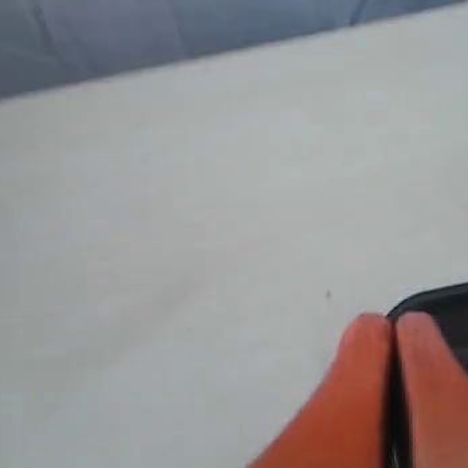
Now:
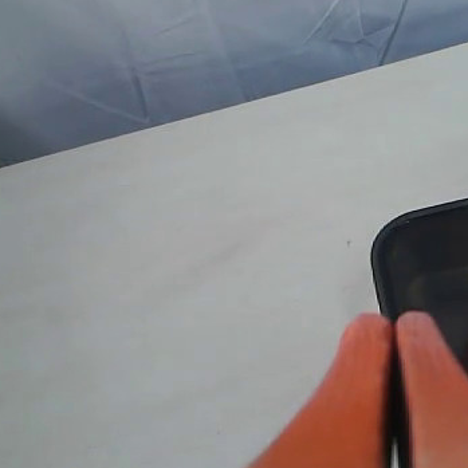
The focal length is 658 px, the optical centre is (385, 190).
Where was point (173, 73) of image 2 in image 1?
[88, 4]
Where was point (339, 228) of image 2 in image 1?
[313, 266]
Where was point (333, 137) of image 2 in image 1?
[304, 127]
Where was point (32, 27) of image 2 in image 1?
out of view
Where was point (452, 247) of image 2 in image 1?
[462, 324]
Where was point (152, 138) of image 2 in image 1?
[59, 101]
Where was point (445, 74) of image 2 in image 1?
[446, 48]
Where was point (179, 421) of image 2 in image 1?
out of view
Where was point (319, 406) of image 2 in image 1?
on the gripper
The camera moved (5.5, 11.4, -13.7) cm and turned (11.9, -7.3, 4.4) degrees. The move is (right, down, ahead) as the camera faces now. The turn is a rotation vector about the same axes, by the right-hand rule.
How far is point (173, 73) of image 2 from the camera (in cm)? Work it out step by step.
Match in image 1: (88, 4)
Lens distortion: small
Without the rotation = (88, 4) rotated by (-11.9, 7.3, -4.4) degrees = (184, 169)
Disparity in y = 169 - 73 = 96 px
Pixels from centre = 169 - 190 = -21 px
Depth = (focal length × move down - pixels from centre × move ahead) / disparity = (658 × 11.4 - (-21) × (-13.7)) / 96 = (7501.2 - 287.7) / 96 = 7213.5 / 96 = 75.1 cm
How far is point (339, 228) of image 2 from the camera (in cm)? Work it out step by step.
Match in image 1: (313, 266)
Lens distortion: small
Without the rotation = (313, 266) rotated by (-11.9, 7.3, -4.4) degrees = (408, 412)
Disparity in y = 412 - 228 = 184 px
Pixels from centre = 412 - 190 = 222 px
Depth = (focal length × move down - pixels from centre × move ahead) / disparity = (658 × 11.4 - 222 × (-13.7)) / 184 = (7501.2 - (-3041.4)) / 184 = 10542.6 / 184 = 57.3 cm
